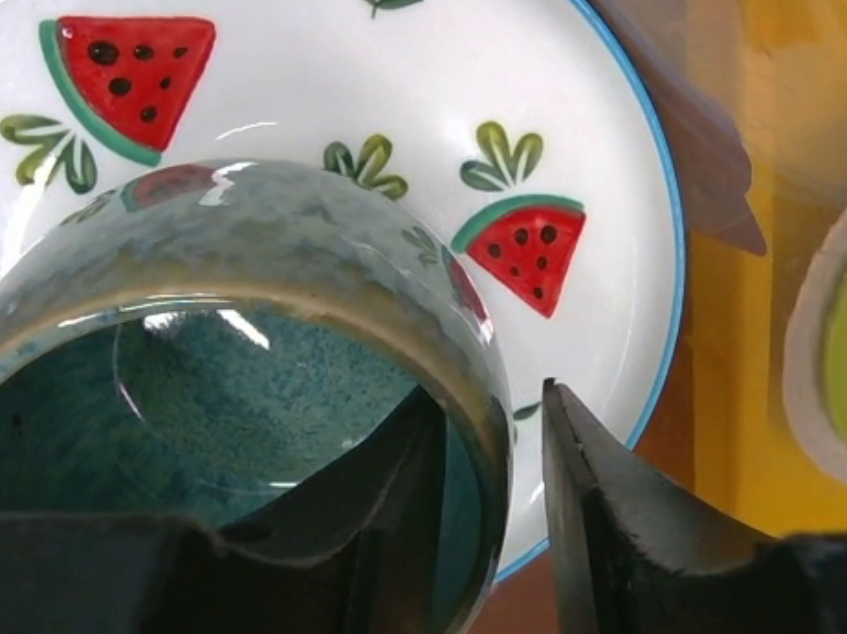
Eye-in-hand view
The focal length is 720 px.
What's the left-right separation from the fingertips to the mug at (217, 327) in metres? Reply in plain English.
The left-right offset of the mug at (217, 327) with respect to the end effector is 0.069 meters left.
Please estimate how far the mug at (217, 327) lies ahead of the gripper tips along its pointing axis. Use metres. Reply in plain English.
The mug at (217, 327) lies ahead of the gripper tips, along the gripper axis, by 0.029 meters.
